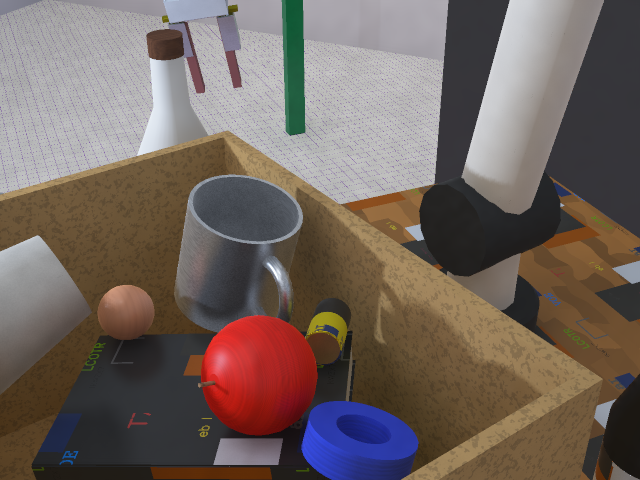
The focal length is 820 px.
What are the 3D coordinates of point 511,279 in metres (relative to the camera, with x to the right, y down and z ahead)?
(0.184, 0.038, 0.785)

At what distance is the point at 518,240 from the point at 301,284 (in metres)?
0.212

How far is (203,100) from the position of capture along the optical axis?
3.221 metres

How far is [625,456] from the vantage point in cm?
51.5

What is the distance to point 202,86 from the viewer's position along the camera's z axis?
116.4 cm

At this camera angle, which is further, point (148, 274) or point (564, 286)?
point (564, 286)

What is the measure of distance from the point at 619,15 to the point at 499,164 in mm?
879

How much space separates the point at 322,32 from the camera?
379.7 cm

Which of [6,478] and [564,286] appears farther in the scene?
[564,286]

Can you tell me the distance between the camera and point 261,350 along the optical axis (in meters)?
0.460

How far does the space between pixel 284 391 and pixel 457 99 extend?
1628mm

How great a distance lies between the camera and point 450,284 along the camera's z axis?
0.514 m

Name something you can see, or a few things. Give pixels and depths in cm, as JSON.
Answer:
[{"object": "ball", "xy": [126, 312], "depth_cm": 57.0}]

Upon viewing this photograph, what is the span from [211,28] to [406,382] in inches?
143.91

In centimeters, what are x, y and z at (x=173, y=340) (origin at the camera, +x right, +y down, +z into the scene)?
(-10.5, 7.2, 58.7)

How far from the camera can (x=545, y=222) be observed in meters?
0.757

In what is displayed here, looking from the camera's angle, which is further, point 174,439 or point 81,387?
point 81,387

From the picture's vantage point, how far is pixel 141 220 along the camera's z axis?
2.266 feet
